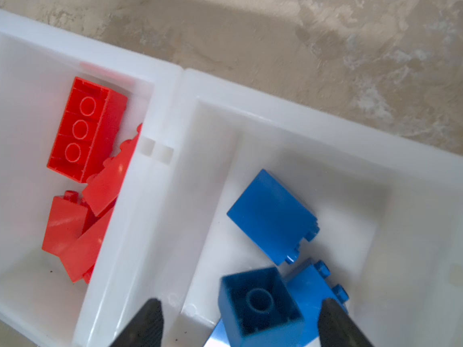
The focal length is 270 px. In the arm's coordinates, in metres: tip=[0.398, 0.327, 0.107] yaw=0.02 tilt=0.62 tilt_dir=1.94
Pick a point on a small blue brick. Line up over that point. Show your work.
Small blue brick: at (268, 212)
Where the gripper would land: (264, 270)
Offset right in the picture ≈ 0.004 m
Offset up in the picture ≈ 0.031 m
Picture right, in the arm's axes = (cos(yaw), sin(yaw)) = (cos(0.02), sin(0.02)) = (1.000, 0.020)
Picture up, in the arm's axes = (-sin(yaw), cos(yaw)) = (-0.020, 1.000)
Move = offset right · picture right + offset up · picture up = 0.004 · (1.000, 0.020) + 0.031 · (-0.020, 1.000) = (0.003, 0.031) m
New position = tip + move = (0.398, 0.327) + (0.003, 0.031) = (0.401, 0.358) m
Distance to move = √(0.003² + 0.031²) = 0.031 m
Already lined up (within 0.02 m)? 0.031 ≥ 0.02, so no
